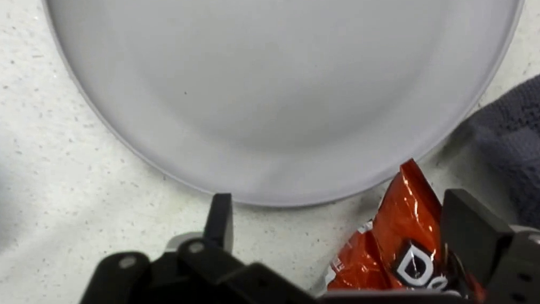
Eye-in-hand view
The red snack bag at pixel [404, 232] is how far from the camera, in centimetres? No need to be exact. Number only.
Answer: 22
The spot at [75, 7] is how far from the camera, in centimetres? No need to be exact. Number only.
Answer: 22
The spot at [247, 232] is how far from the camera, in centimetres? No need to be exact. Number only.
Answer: 28
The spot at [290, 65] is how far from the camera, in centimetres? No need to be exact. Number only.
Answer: 24
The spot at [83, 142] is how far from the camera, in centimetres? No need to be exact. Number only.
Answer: 26
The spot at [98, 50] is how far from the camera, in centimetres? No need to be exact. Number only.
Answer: 23
